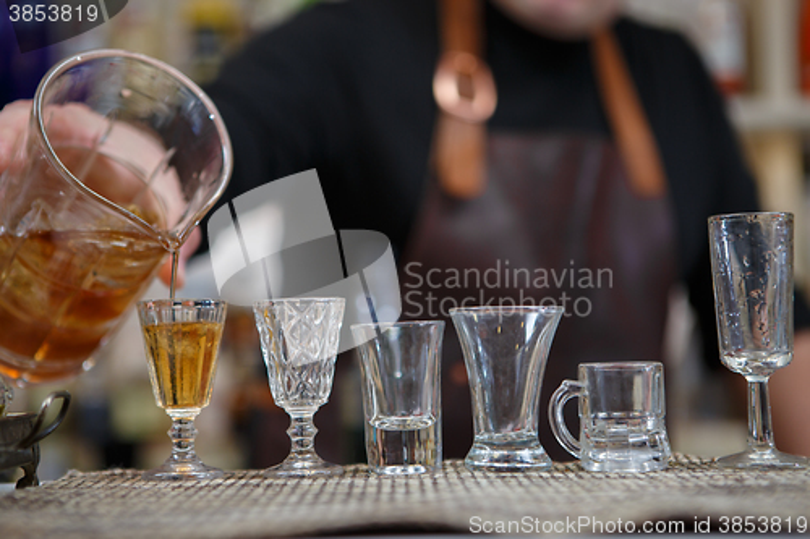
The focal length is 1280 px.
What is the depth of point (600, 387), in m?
0.59
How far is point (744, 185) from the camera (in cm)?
108.7
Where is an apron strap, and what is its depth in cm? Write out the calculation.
Location: (627, 117)
Opposite edges: (598, 29), (653, 196)
Size in the image = √((653 − 598)² + (196 − 29)²) = 176 px
Physical size ≈ 14.3 cm
Distance from the camera = focal length × physical size ÷ size in the image = 1280 × 14.3 ÷ 176 = 104.0 cm
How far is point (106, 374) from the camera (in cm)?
128.9
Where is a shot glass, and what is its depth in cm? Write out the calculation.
Location: (506, 382)
Opposite edges: (506, 470), (507, 306)
Size in the image = √((507 − 506)² + (470 − 306)²) = 164 px
Physical size ≈ 7.6 cm
Distance from the camera = focal length × physical size ÷ size in the image = 1280 × 7.6 ÷ 164 = 59.3 cm
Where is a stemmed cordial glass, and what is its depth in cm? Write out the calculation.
Location: (182, 374)
Opposite edges: (182, 300), (182, 478)
Size in the image = 478 − 300 = 178 px
Physical size ≈ 8.4 cm
Distance from the camera = focal length × physical size ÷ size in the image = 1280 × 8.4 ÷ 178 = 60.4 cm
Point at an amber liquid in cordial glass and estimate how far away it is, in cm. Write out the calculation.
Location: (182, 363)
Opposite edges: (180, 411), (183, 322)
Size in the image = √((183 − 180)² + (411 − 322)²) = 89 px
Physical size ≈ 4.2 cm
Distance from the camera = focal length × physical size ÷ size in the image = 1280 × 4.2 ÷ 89 = 60.4 cm
